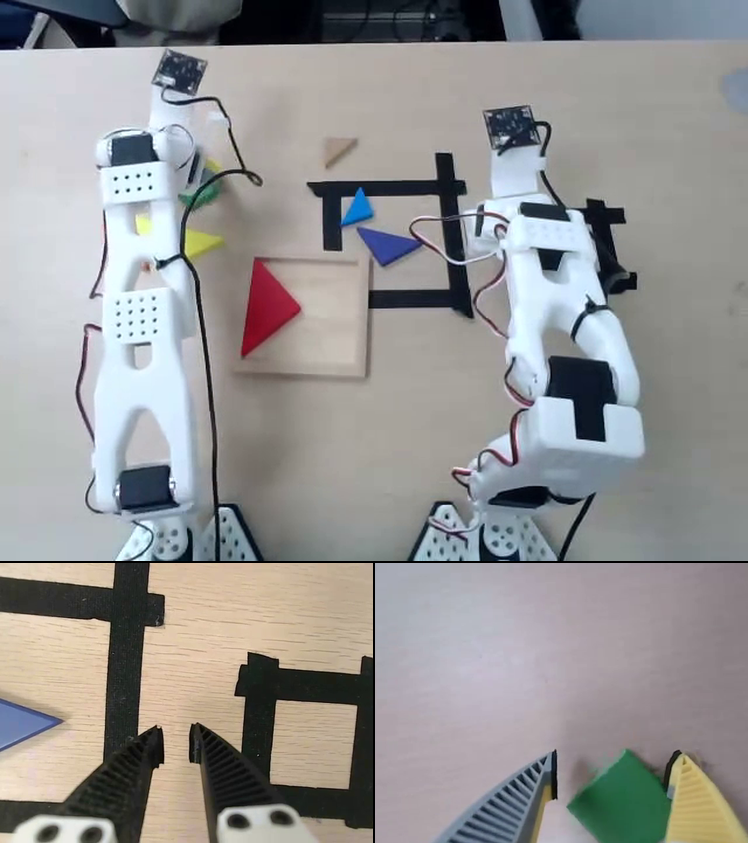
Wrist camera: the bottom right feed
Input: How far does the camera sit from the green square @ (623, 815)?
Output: 13.1 centimetres.
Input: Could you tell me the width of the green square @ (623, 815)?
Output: 3.9 centimetres.
